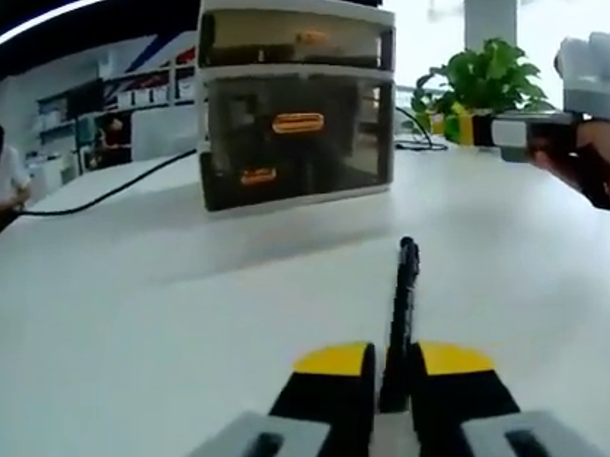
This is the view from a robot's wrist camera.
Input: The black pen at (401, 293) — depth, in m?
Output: 0.150 metres.
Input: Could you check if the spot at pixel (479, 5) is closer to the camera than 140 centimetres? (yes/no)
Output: No.
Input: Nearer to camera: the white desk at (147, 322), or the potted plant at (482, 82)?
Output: The nearer one is the white desk.
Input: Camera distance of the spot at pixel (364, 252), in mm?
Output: 219 millimetres.
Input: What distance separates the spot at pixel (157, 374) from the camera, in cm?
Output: I'd say 11.8 centimetres.
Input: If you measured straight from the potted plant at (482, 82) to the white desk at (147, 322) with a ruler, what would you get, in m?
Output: Close to 0.896 metres.
